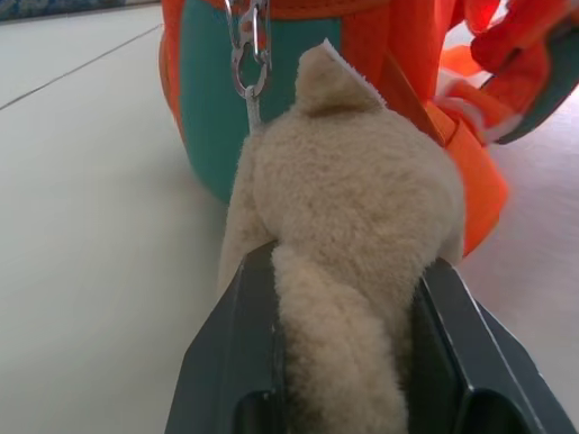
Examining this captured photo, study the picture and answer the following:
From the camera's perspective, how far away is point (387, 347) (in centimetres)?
6.5

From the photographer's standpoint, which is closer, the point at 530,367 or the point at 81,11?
the point at 530,367

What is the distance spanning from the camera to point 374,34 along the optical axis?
12.7 cm

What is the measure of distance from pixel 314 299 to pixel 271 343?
0.037 feet

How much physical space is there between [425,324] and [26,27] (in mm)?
505

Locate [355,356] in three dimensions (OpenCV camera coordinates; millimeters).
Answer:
(9, 20, 62)

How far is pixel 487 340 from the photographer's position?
0.06m

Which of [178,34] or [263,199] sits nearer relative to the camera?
[263,199]

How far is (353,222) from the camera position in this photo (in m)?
0.07

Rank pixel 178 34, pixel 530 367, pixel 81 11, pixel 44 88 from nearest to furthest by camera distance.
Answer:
pixel 530 367, pixel 178 34, pixel 44 88, pixel 81 11

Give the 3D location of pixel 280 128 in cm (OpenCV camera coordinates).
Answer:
(-0.2, -1.7, 8.8)

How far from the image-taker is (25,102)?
0.30m

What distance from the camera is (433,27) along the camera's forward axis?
13.7 cm

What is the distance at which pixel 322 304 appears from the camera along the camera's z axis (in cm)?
6.5

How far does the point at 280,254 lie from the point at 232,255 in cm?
1.7

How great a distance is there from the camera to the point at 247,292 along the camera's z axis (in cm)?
6.6

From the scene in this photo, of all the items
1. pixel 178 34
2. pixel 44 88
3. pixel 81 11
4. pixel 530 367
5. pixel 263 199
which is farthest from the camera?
pixel 81 11

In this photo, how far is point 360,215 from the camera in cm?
7.3

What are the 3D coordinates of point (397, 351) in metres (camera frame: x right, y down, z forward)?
(0.016, 0.020, 0.066)

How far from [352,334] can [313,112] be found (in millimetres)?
43

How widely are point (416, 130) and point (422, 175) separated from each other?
1.3cm

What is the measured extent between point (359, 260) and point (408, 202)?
0.042 feet

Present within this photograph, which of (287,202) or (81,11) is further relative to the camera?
(81,11)
